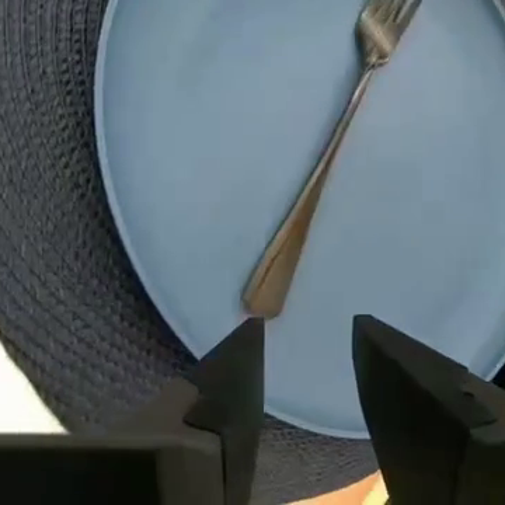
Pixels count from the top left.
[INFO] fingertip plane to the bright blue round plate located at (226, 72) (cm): 11.4
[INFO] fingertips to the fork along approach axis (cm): 9.3
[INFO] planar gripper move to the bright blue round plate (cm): 2.9 to the left, 6.3 up
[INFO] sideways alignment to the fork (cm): 0.6 to the left
